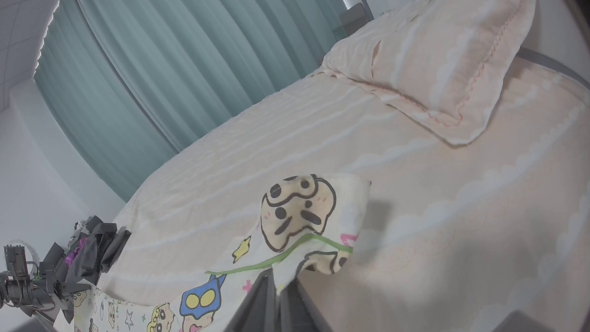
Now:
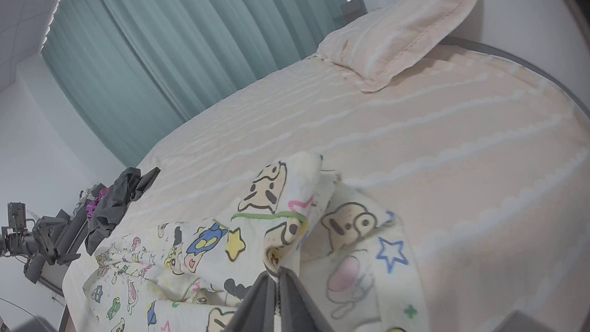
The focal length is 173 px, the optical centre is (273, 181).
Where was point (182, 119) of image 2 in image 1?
[175, 150]
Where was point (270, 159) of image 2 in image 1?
out of view
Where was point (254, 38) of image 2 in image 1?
[247, 58]
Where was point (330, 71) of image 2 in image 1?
[352, 92]
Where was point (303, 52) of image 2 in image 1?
[302, 72]
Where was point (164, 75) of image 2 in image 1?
[153, 104]
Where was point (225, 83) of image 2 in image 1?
[220, 111]
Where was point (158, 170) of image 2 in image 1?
[128, 233]
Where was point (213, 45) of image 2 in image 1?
[203, 68]
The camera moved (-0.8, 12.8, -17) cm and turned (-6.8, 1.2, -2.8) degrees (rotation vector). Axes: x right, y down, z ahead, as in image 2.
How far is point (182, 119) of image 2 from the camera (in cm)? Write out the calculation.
In image 1: (175, 150)
Lens distortion: too large to triangulate
Depth: about 163.1 cm
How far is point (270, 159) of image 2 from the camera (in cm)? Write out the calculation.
In image 1: out of view, so can't triangulate
Depth: about 27.4 cm
